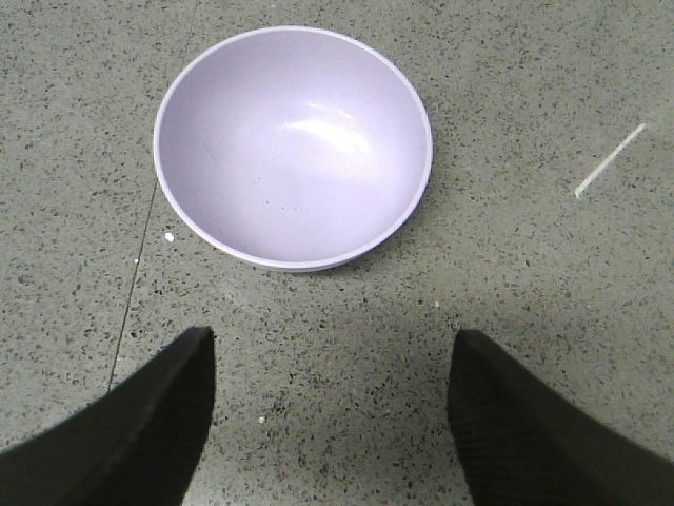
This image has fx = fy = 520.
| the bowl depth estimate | 11.9 in |
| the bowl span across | 5.1 in |
